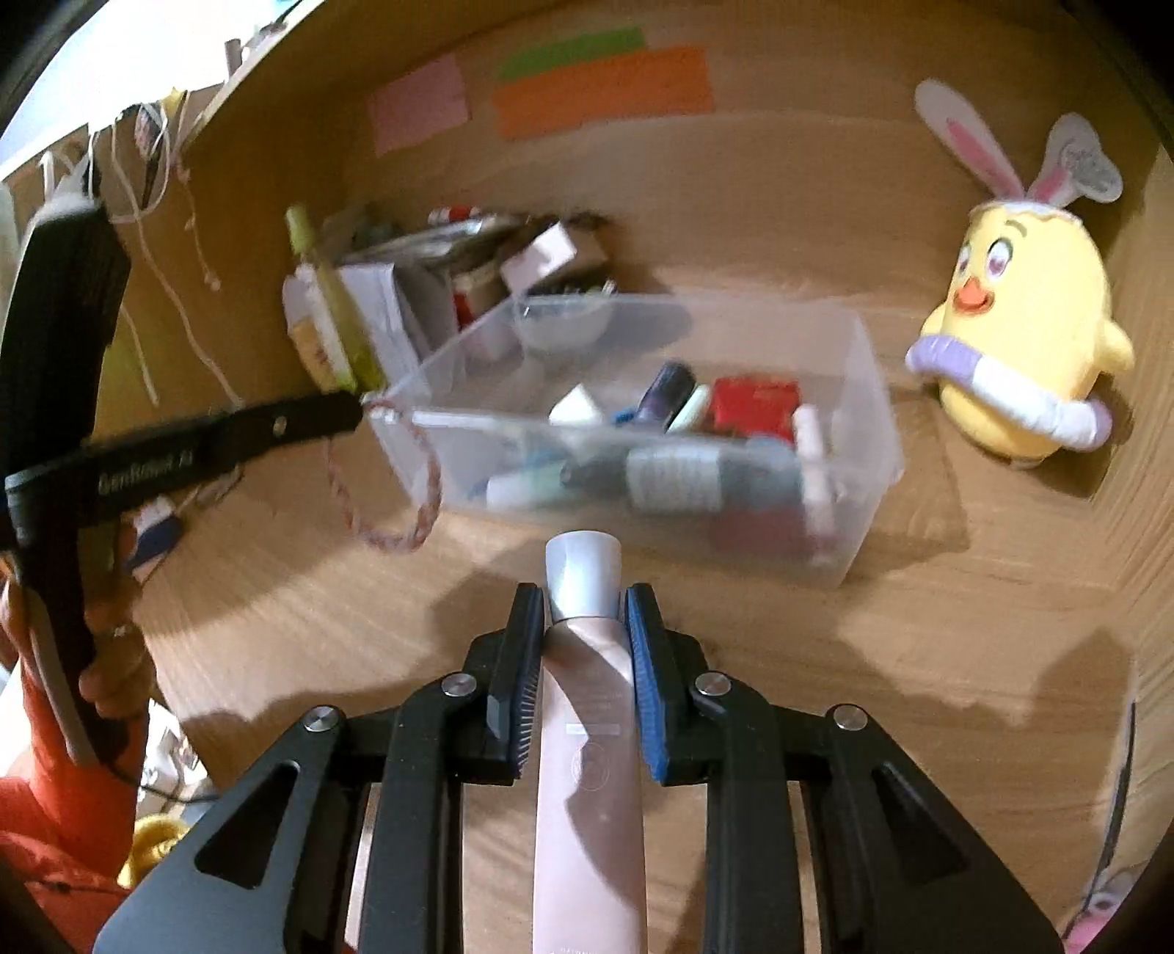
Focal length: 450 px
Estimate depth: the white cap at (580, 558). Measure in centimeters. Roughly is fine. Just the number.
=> 12
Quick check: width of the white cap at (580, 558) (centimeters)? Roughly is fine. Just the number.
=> 2
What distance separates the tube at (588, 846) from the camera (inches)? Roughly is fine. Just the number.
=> 3
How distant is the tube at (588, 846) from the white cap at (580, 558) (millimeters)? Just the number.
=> 72
